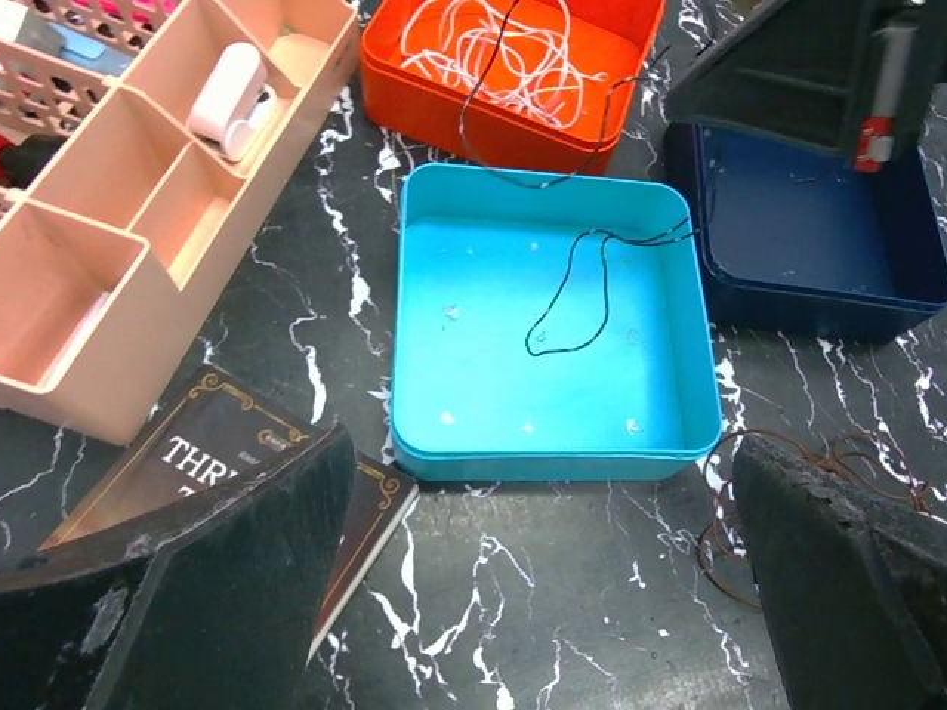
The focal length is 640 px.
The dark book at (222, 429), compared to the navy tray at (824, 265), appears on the left side in the image.
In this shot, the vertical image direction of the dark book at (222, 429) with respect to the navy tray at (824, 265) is down.
